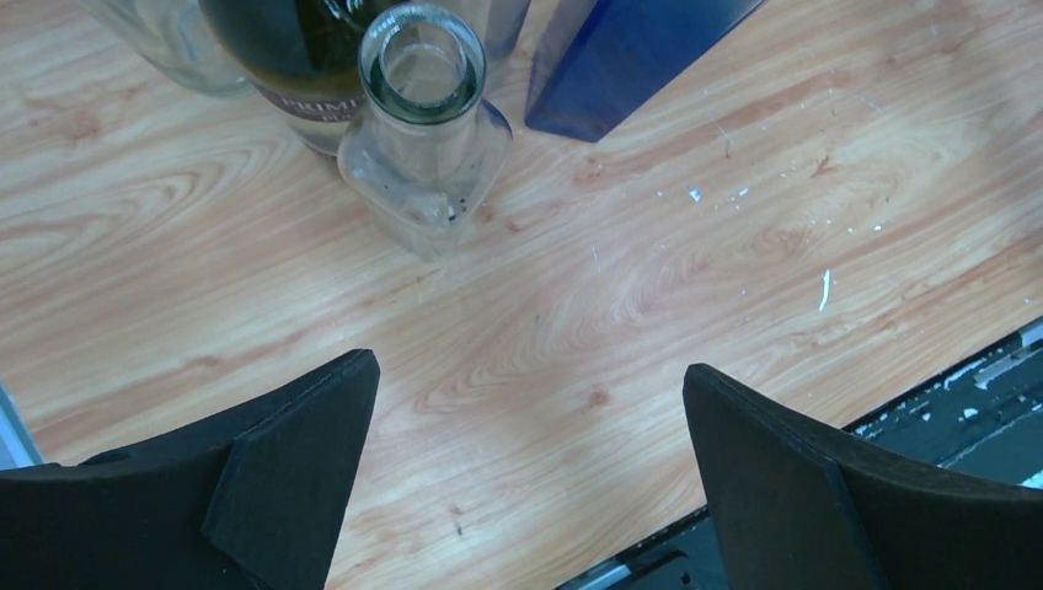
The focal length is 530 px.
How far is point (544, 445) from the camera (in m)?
0.392
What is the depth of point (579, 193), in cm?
39.4
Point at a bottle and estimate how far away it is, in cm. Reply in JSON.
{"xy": [424, 146], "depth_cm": 14.1}
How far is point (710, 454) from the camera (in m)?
0.126
